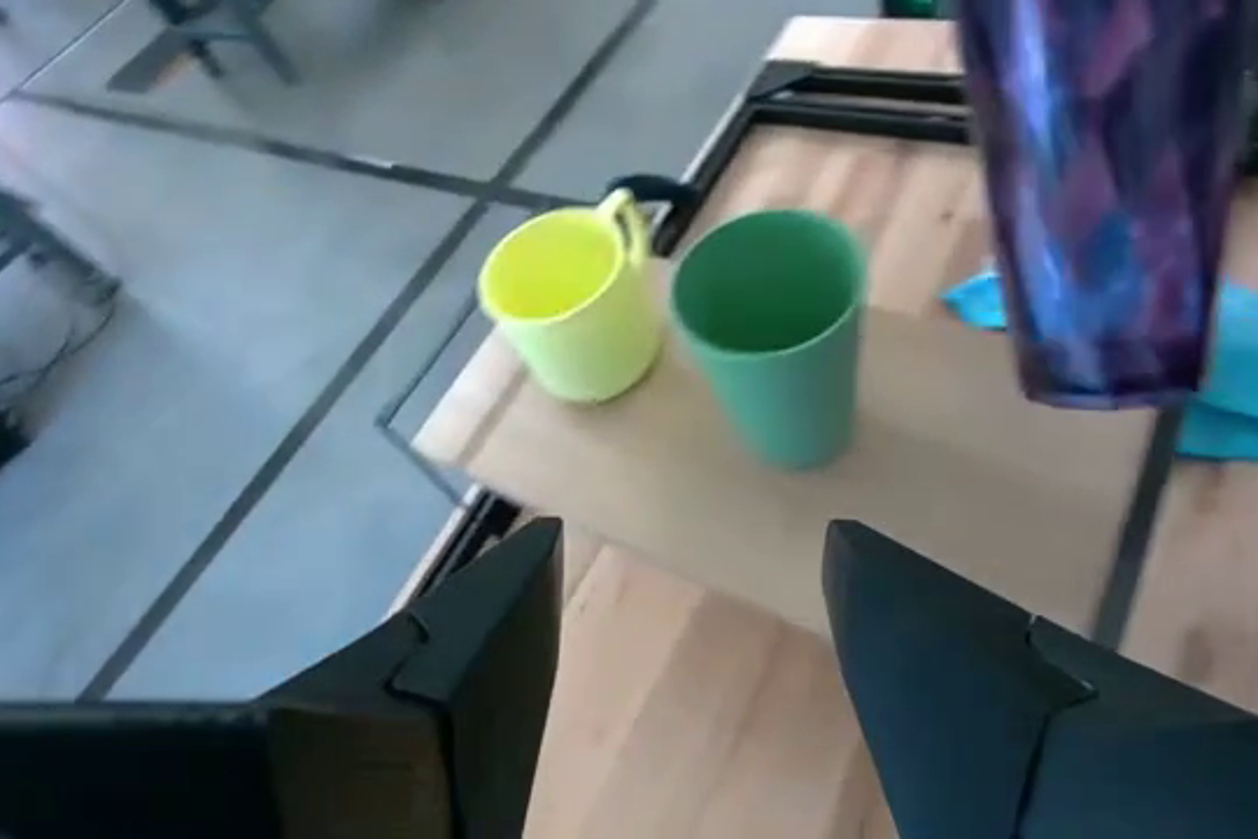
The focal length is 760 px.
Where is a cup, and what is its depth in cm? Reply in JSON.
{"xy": [774, 327], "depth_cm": 38.5}
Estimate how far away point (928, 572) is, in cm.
8.7
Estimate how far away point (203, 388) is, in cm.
228.5
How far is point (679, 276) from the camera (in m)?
0.341
